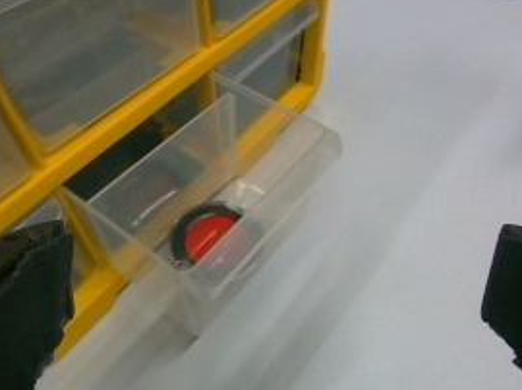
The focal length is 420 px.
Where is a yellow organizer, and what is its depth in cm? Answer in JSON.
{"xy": [31, 159], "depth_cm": 19.2}
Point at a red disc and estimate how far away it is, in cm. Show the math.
Location: (211, 226)
Edges: (188, 250), (221, 215)
Span in the image = sqrt((221 - 188)^2 + (250 - 215)^2) = 48 px
Real span: about 3.3 cm
Distance from the camera = focal length * real span / span in the image = 420 * 3.3 / 48 = 28.9 cm
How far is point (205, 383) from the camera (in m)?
0.253
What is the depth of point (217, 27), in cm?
24.9
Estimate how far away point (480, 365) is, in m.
0.253
